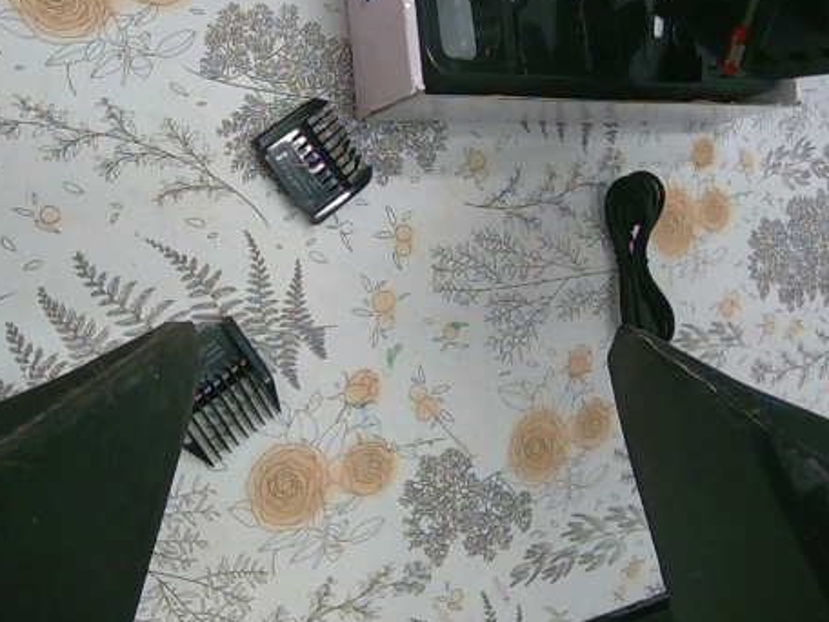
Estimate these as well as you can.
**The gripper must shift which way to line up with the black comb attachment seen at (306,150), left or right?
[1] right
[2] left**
2

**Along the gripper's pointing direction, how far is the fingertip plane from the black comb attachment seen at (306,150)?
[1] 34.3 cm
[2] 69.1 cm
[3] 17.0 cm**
3

